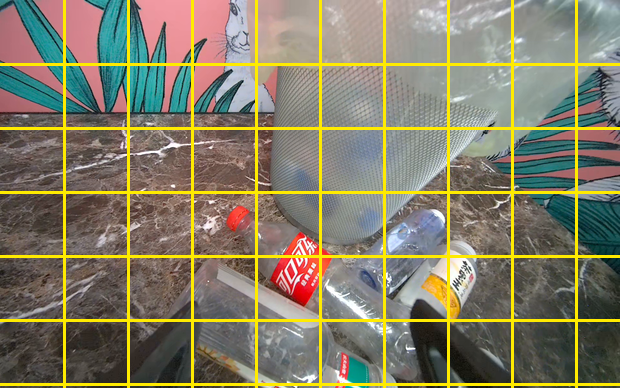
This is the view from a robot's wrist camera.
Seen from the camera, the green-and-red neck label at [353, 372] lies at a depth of 7.4 inches.
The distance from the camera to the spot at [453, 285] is 9.9 inches.
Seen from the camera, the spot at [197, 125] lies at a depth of 16.1 inches.
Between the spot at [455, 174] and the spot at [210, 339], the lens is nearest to the spot at [210, 339].
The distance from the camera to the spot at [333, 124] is 7.6 inches.
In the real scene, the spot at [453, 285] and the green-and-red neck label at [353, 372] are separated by 6.0 inches, point to point.
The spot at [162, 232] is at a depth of 10.8 inches.
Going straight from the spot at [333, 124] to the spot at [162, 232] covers 9.6 inches.
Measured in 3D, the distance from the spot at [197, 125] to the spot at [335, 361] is 15.8 inches.
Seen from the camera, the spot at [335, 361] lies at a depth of 7.4 inches.
